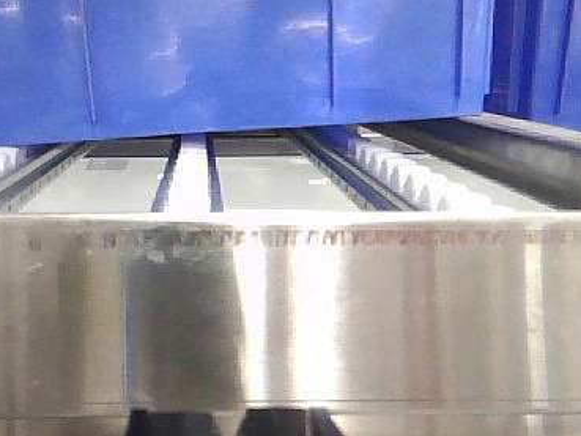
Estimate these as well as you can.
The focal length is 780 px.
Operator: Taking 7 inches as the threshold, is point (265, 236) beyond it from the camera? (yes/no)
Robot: yes
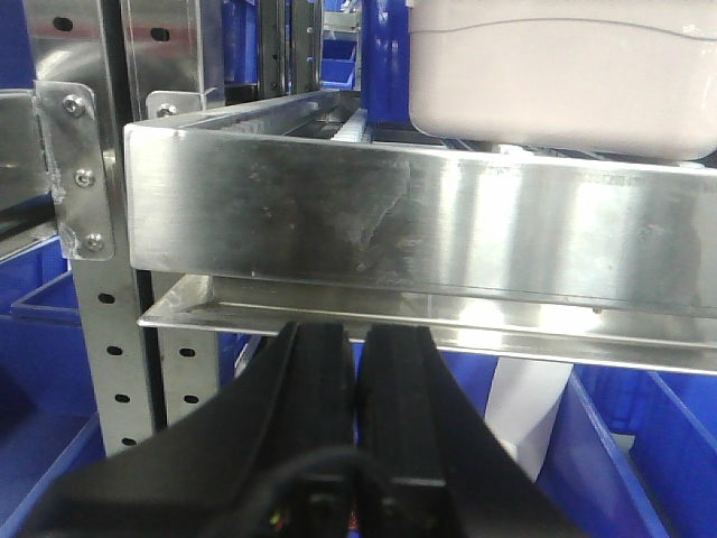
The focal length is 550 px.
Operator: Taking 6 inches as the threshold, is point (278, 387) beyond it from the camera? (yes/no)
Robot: no
